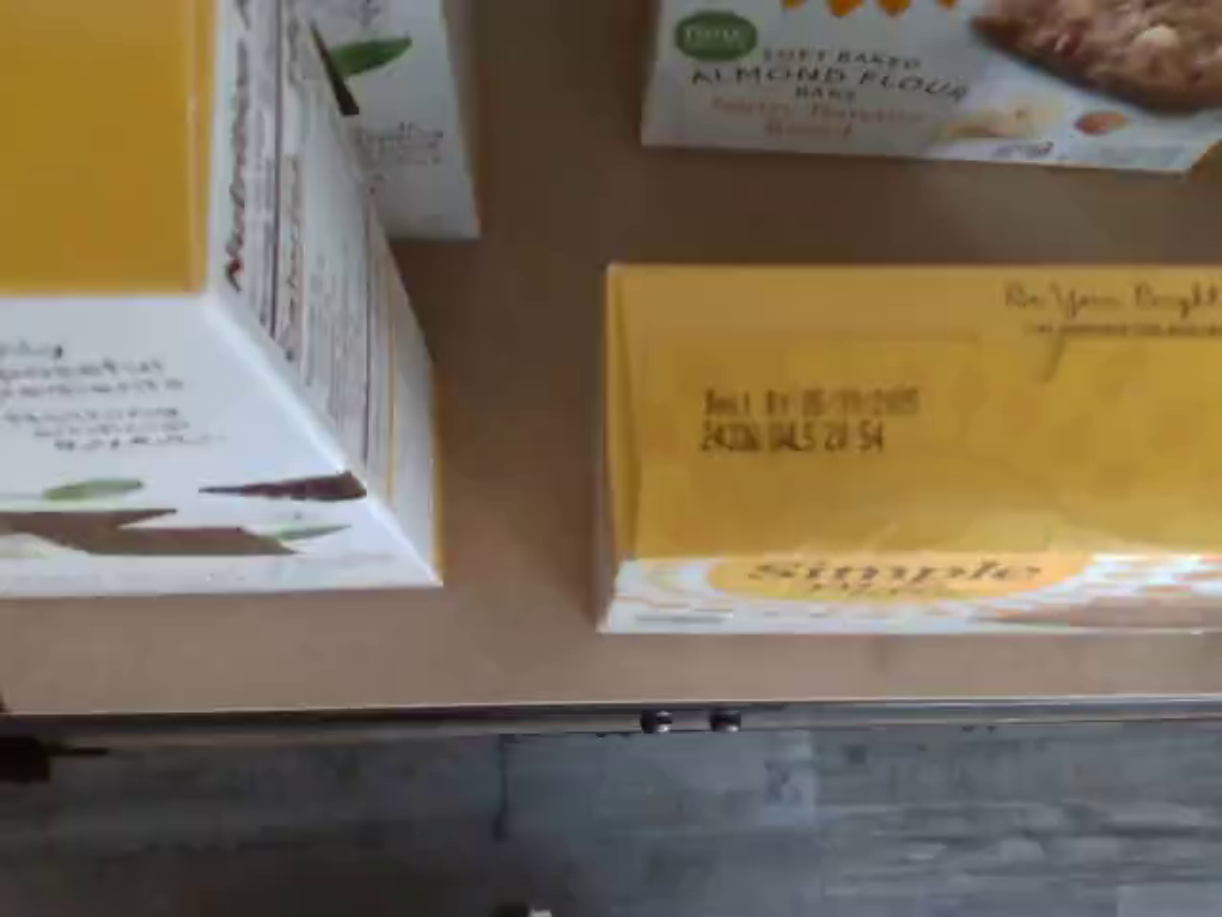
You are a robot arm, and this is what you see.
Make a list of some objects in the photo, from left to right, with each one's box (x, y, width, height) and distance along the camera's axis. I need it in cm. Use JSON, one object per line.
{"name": "yellow and white box", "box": [0, 0, 439, 596], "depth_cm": 11.6}
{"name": "white food box", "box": [311, 0, 168, 239], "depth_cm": 23.2}
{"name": "yellow and white box", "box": [601, 266, 621, 368], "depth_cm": 16.3}
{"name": "white food box", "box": [642, 0, 580, 172], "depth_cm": 28.8}

